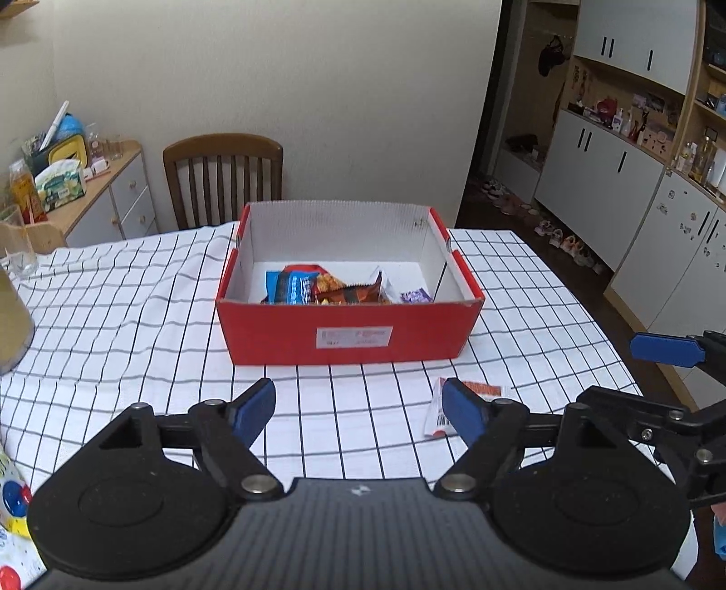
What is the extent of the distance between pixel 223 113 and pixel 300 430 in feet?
3.509

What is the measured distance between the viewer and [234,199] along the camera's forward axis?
3.767 ft

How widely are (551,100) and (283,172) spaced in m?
2.638

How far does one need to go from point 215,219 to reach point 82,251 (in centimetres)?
71.3

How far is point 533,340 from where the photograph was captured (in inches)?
18.09

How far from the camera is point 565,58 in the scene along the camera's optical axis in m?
1.907

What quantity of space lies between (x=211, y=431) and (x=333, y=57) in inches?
46.65

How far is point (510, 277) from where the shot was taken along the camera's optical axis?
1.865ft

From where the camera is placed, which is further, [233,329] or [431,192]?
[431,192]

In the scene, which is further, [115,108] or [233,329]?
[115,108]

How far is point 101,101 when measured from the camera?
2.504 ft

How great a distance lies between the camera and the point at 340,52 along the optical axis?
0.899m

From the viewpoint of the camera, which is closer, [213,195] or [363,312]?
[363,312]

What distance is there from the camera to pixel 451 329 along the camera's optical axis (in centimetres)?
37.4

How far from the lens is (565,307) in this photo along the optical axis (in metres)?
0.524

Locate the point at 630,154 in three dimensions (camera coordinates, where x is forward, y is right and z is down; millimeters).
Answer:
(1423, 1653, -899)

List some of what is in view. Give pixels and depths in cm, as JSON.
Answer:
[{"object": "blue packet", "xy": [291, 287], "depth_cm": 39.5}, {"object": "red cardboard box", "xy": [350, 334], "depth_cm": 35.6}, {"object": "low cabinet", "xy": [105, 195], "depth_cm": 70.6}, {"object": "checked tablecloth", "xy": [114, 318], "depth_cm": 40.9}, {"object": "orange-brown packet", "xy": [352, 293], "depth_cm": 39.2}, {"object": "wooden chair", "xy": [223, 177], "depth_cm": 110.0}]

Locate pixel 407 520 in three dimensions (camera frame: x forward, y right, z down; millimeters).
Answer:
(50, 9, 38)
